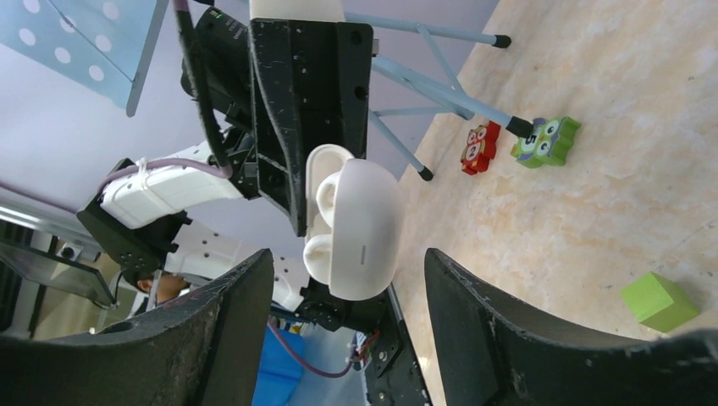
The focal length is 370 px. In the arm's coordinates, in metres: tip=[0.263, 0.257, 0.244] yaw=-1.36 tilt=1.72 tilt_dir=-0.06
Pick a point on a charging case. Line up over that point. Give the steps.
Charging case: pixel (352, 266)
Where the gripper would land: (349, 255)
Offset right in the image ~ -0.003 m
Offset up in the image ~ -0.001 m
Image right, in the arm's axes = (cos(yaw), sin(yaw)) = (cos(-1.36), sin(-1.36)) = (0.209, -0.978)
Image up, in the arm's axes = (-sin(yaw), cos(yaw)) = (0.978, 0.209)
Move = offset right * image right + offset up * image up = -0.003 * (0.209, -0.978) + (-0.001) * (0.978, 0.209) = (-0.002, 0.003) m
Goal = tip + move = (0.263, 0.257) + (-0.002, 0.003) = (0.261, 0.260) m
Length of the move = sqrt((-0.002)**2 + 0.003**2) = 0.004 m
Lined up already (within 0.02 m)? 0.004 < 0.02, so yes
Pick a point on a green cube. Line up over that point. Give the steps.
Green cube: pixel (659, 304)
Where the gripper would land: (349, 255)
Offset right in the image ~ 0.029 m
Offset up in the image ~ 0.041 m, after correcting for the viewing angle (in raw pixels, the point is below the landing spot)
Image right, in the arm's axes = (cos(yaw), sin(yaw)) = (cos(-1.36), sin(-1.36)) = (0.209, -0.978)
Image up, in the arm's axes = (-sin(yaw), cos(yaw)) = (0.978, 0.209)
Move = offset right * image right + offset up * image up = 0.029 * (0.209, -0.978) + 0.041 * (0.978, 0.209) = (0.046, -0.020) m
Goal = tip + move = (0.263, 0.257) + (0.046, -0.020) = (0.309, 0.237) m
Length of the move = sqrt(0.046**2 + (-0.020)**2) = 0.050 m
Lined up already (within 0.02 m)? 0.050 >= 0.02, so no
